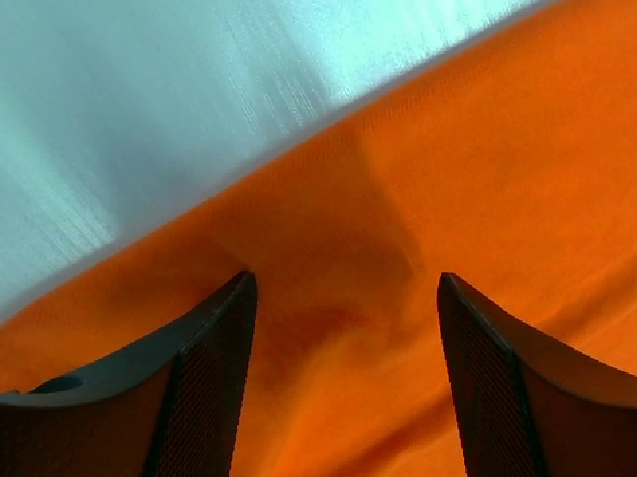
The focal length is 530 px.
Q1. Which is nearer to us in this shot, point (494, 342) or point (613, 2)? Tell me briefly.
A1. Point (494, 342).

Q2. Identify whichever of point (252, 453) and point (498, 97) lies farther from the camera. Tell me briefly.
A2. Looks like point (252, 453).

Q3. How far are point (613, 2) and point (498, 97) from each other? In cm, please. Tell me briefly.
A3. Just about 4.3cm.

Q4. Is it point (335, 220) or point (366, 441) that's farther from the camera? Answer in a sentence.
A4. Point (366, 441) is further away.

